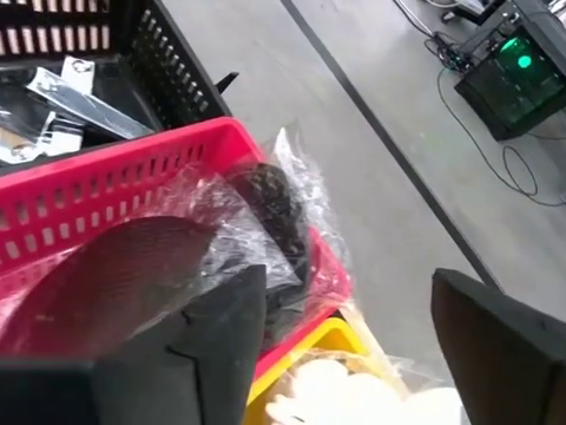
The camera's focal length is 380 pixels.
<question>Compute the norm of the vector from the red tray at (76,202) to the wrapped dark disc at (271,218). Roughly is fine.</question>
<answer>Straight line: 86 millimeters.</answer>
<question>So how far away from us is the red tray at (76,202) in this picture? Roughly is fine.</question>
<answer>Close to 175 millimeters.</answer>
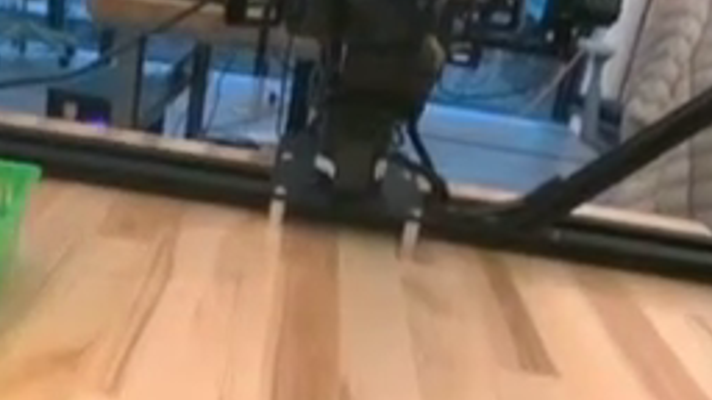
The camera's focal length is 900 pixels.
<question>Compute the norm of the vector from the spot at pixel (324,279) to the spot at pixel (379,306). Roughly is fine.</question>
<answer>Straight line: 48 millimeters.</answer>
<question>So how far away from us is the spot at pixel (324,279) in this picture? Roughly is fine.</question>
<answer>Close to 623 millimeters.</answer>
